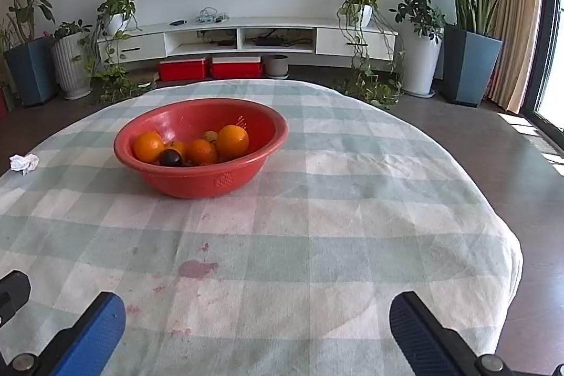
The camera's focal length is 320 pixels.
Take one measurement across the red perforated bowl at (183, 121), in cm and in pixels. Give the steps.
True size ≈ 17.1 cm
Opposite edges: (115, 154), (282, 142)
Size in pixels = √((282 − 115)² + (154 − 142)²) = 167 px
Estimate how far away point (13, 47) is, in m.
1.775
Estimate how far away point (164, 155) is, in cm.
34.7
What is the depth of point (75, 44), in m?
1.854
